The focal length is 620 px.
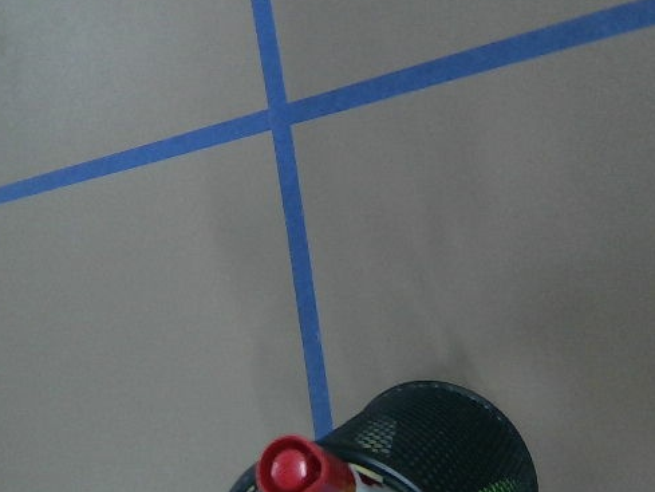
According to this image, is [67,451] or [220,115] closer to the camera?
[220,115]

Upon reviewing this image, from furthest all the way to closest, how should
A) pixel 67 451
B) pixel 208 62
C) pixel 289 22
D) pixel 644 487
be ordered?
pixel 67 451 > pixel 208 62 > pixel 289 22 > pixel 644 487

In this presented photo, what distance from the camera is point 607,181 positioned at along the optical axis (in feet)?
0.744

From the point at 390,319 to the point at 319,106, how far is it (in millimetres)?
99

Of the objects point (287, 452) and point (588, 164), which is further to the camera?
point (588, 164)

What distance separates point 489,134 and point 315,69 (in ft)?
0.276

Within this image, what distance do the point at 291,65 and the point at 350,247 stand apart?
8.7 cm

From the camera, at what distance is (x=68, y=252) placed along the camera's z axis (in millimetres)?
350

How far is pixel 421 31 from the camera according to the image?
10.08 inches

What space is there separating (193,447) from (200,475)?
1.5 centimetres

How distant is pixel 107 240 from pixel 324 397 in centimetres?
14.9

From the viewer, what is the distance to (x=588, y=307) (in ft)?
0.756

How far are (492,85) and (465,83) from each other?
0.035ft

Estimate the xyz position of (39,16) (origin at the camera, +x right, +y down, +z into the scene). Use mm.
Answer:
(-163, -130, 354)

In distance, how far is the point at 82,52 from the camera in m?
0.340

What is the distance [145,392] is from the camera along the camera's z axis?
0.328 m

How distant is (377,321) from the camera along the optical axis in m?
0.268

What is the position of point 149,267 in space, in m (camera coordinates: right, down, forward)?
(-0.093, 0.011, 0.324)

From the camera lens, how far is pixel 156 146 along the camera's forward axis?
320 millimetres

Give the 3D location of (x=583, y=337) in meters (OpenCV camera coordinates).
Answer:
(0.096, 0.034, 0.231)

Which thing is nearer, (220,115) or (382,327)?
(382,327)

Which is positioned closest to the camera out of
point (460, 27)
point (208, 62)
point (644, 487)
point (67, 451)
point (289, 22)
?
point (644, 487)

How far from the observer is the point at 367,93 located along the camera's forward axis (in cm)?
26.7
